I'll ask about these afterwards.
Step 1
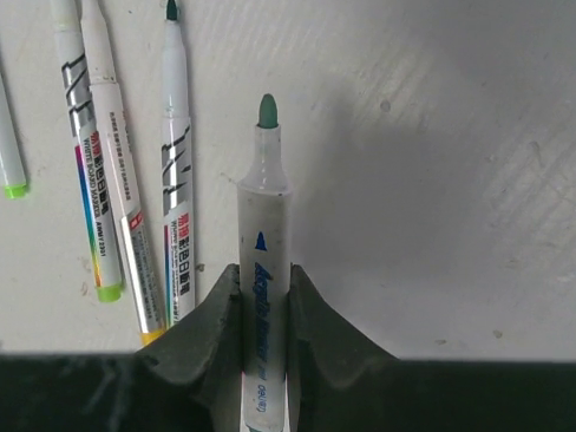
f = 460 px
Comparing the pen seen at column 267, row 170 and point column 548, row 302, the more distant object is point column 548, row 302.
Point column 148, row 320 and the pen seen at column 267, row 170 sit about 3.8 inches from each other.
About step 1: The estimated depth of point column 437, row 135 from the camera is 5.1 inches.
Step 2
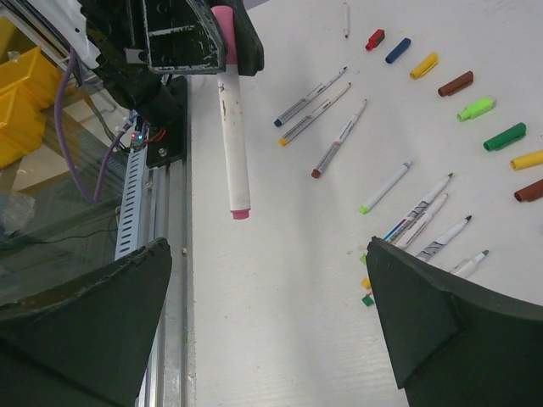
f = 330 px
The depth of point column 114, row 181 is 22.0 inches.
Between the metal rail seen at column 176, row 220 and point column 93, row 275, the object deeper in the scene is the metal rail seen at column 176, row 220.
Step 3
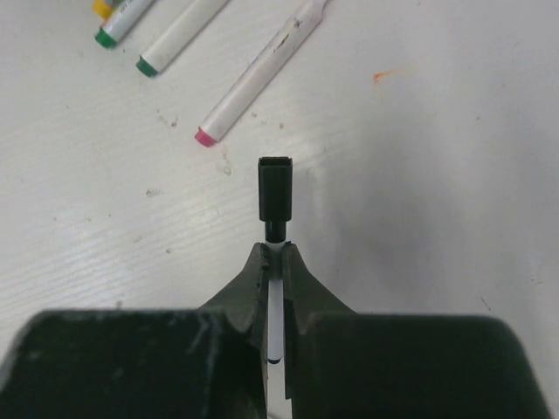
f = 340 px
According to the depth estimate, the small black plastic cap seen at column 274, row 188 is 5.1 inches from the camera.
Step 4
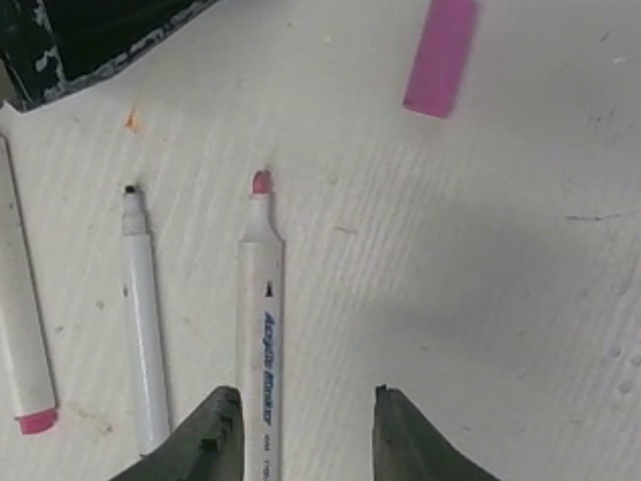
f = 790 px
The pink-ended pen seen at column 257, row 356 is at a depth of 8.9 inches.
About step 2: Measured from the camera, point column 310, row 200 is 15.6 inches away.
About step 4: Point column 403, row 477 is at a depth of 3.9 inches.
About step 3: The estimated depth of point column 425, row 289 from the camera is 7.1 inches.
